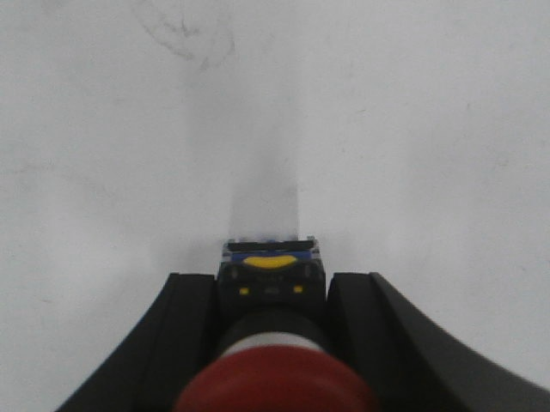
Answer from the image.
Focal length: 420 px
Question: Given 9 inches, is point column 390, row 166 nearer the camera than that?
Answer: Yes.

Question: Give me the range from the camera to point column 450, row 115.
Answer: 5.8 inches.

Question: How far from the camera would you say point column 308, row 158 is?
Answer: 5.8 inches.

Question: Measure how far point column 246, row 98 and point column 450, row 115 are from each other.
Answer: 2.8 inches.

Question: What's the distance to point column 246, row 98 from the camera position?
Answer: 5.5 inches.

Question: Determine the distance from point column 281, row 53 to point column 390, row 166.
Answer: 2.1 inches.

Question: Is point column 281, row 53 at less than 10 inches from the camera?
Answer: Yes.

